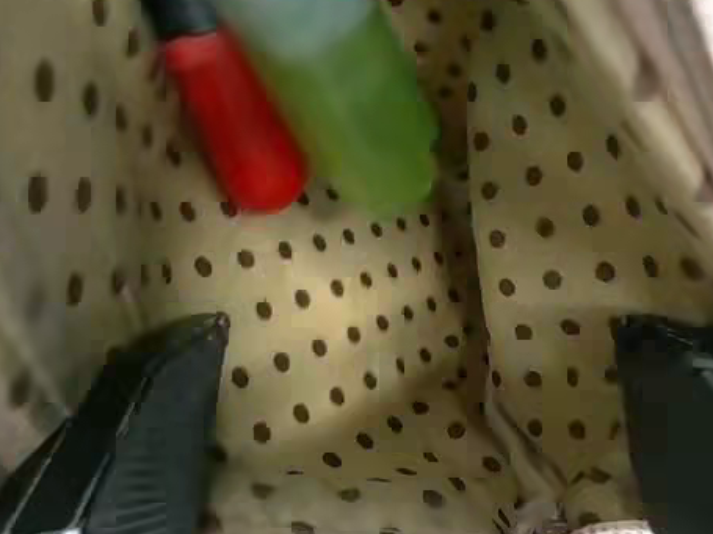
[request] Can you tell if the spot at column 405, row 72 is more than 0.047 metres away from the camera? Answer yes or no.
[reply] yes
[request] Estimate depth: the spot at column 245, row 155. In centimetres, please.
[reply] 11.4 centimetres
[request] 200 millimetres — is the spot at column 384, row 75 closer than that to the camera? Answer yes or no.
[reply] yes
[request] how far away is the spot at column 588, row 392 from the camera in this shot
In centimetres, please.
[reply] 10.6 centimetres
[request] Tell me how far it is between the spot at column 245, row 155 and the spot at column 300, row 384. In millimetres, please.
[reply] 44 millimetres
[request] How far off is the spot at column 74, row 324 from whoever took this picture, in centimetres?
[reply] 7.1 centimetres
